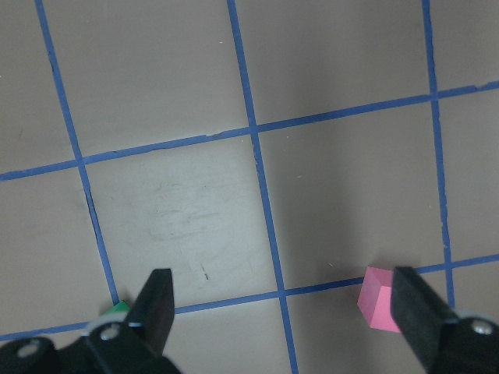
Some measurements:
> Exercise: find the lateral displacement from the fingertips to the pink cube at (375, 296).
13.4 cm to the right.
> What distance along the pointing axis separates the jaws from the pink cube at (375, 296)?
Approx. 27.9 cm.
